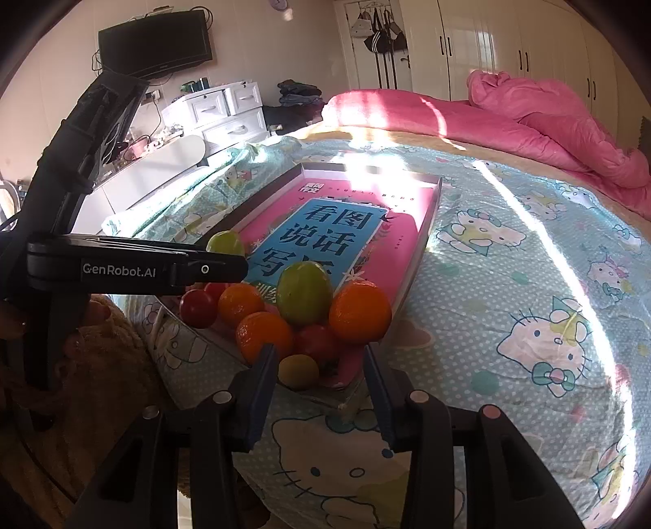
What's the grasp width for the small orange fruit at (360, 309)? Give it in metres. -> 0.039
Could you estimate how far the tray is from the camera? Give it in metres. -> 0.274
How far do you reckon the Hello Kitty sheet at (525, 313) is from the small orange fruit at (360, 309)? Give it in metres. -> 0.154
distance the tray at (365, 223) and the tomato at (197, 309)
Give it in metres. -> 0.196
